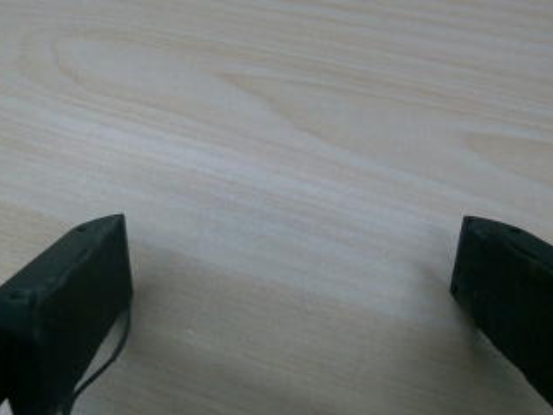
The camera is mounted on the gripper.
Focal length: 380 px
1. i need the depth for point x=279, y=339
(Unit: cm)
9.7 cm.
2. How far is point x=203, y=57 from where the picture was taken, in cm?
14.4 cm.
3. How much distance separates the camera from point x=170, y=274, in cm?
10.4 cm.
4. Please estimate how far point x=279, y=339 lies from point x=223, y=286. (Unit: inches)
0.8 in.
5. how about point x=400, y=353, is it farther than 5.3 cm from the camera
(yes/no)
Yes.
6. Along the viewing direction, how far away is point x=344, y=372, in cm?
9.4 cm.
